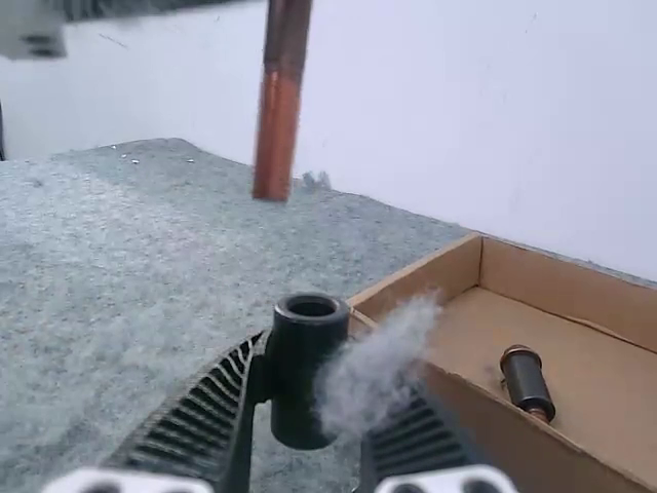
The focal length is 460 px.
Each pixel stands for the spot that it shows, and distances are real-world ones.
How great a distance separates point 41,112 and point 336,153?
2.241ft

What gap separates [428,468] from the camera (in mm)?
83

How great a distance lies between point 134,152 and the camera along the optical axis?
60.4 cm

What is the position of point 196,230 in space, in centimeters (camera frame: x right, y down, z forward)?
(-12.2, -1.4, 39.9)

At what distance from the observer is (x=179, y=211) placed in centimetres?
43.6

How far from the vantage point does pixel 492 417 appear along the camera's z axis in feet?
0.586

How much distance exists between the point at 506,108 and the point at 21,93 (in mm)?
934

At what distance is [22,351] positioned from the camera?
0.243 meters

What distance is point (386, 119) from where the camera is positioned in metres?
0.466

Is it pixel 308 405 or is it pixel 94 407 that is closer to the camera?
pixel 308 405

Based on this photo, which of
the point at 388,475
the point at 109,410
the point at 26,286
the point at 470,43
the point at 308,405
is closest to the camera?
the point at 388,475

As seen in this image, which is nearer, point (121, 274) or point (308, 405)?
point (308, 405)

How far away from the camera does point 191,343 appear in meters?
0.259

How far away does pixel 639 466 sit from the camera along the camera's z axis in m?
0.200

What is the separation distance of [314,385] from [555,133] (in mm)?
349

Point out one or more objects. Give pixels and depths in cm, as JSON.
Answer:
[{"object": "black sleeve", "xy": [305, 362], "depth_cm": 11.3}]

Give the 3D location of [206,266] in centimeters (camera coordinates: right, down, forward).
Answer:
(-9.8, 1.4, 34.3)

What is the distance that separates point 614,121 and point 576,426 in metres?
0.247
